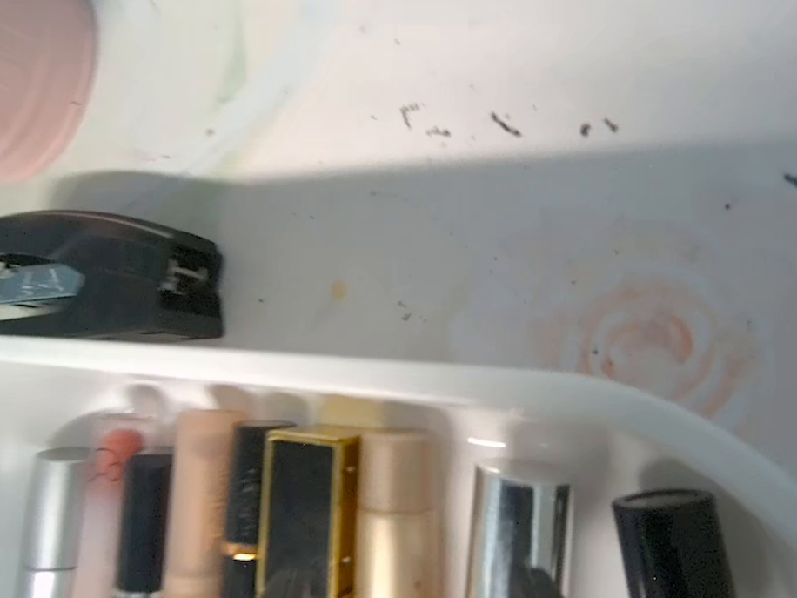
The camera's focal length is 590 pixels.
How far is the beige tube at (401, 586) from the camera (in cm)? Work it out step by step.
Actual size ≈ 1.9 cm
Edge pixels: (356, 585), (438, 587)
Apparent size = √((438 − 356)² + (587 − 585)²) = 82 px
Distance from the camera = focal length × actual size ÷ apparent size = 590 × 1.9 ÷ 82 = 13.7 cm
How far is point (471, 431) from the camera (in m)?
0.141
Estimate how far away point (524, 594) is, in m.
0.087
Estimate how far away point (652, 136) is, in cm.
14.8
